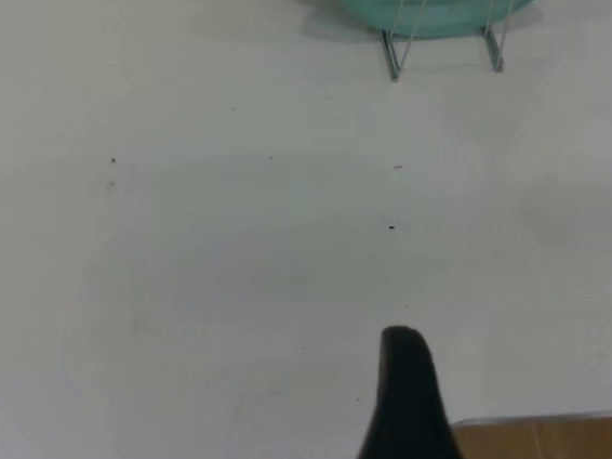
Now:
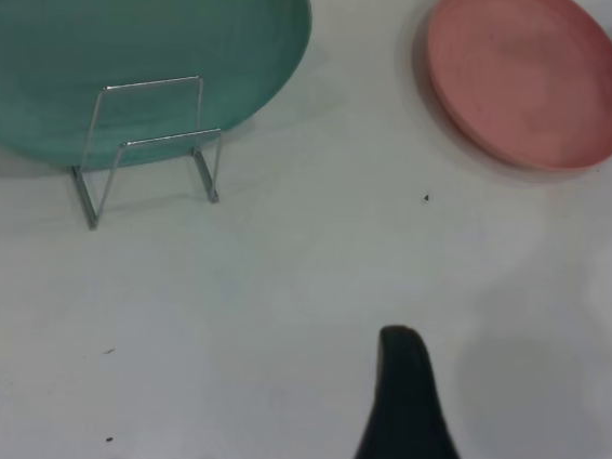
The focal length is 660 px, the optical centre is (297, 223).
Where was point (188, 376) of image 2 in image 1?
[462, 197]
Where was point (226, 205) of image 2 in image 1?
[508, 75]
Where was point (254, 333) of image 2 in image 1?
[525, 176]
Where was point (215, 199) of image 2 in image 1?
[500, 68]
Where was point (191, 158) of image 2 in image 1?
[482, 38]
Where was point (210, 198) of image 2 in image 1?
[495, 68]
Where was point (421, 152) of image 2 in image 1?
out of view
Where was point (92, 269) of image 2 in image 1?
[391, 109]
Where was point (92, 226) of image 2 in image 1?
[394, 78]
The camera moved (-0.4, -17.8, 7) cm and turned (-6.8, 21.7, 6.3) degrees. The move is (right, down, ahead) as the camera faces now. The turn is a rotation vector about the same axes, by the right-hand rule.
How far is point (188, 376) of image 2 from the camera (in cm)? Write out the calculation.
Same point in image 1: (462, 197)
Lens distortion: small
Corrected for the turn = (462, 197) rotated by (6.8, -21.7, -6.3) degrees = (201, 114)
Shift in y = 114 − 376 = -262 px
Pixels from centre = 114 − 223 = -109 px
Depth = (focal length × move down − pixels from centre × move ahead) ÷ shift = (660 × (-17.8) − (-109) × 7) ÷ (-262) = (-11748 − (-763)) ÷ (-262) = -10985 ÷ (-262) = 41.9 cm
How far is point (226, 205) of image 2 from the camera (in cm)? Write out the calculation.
Same point in image 1: (508, 75)
Lens distortion: small
Corrected for the turn = (508, 75) rotated by (6.8, -21.7, -6.3) degrees = (233, -11)
Shift in y = -11 − 205 = -216 px
Pixels from centre = -11 − 223 = -234 px
Depth = (focal length × move down − pixels from centre × move ahead) ÷ shift = (660 × (-17.8) − (-234) × 7) ÷ (-216) = (-11748 − (-1638)) ÷ (-216) = -10110 ÷ (-216) = 46.8 cm
